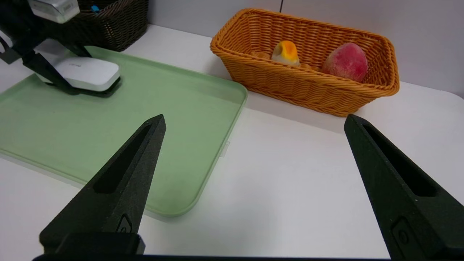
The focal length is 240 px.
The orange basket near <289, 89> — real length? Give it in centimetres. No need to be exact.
Approx. 29 cm
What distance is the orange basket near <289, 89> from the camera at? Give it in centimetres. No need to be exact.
Approx. 40 cm
